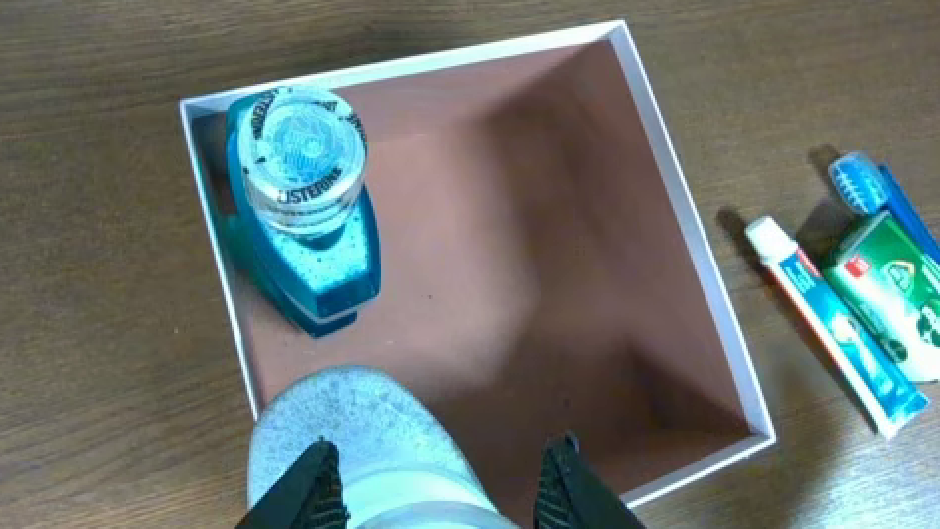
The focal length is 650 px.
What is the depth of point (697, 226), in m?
0.277
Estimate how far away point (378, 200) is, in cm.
34.3
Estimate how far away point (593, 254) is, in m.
0.362
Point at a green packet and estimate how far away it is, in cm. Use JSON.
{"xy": [887, 276], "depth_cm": 36.6}
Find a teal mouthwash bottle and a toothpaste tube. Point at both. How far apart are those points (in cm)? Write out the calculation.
Teal mouthwash bottle: pixel (296, 134), depth ≈ 15.9 cm
Toothpaste tube: pixel (891, 398), depth ≈ 37.1 cm
Gap in the image plane ≈ 31.5 cm
Depth gap = 37.1 - 15.9 = 21.2 cm
Total distance = √(gap in the image plane² + depth gap²) = √(31.5² + 21.2²) = 38.0 cm
